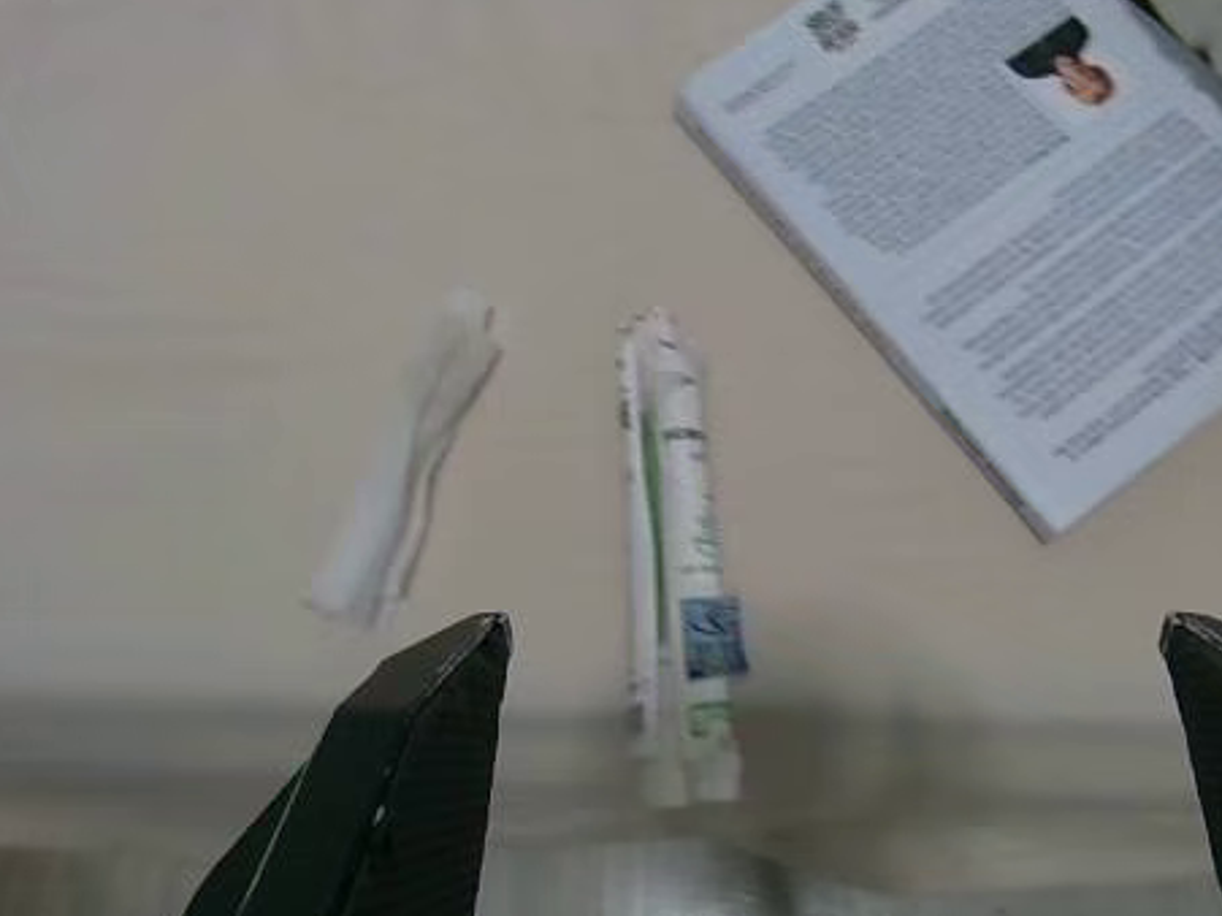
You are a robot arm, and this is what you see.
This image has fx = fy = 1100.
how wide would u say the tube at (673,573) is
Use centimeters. 2.8 centimeters
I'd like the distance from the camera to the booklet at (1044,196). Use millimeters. 364 millimeters
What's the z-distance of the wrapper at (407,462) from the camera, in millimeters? 356 millimeters
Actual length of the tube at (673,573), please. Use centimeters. 15.2 centimeters
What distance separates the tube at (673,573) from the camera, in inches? 13.2 inches
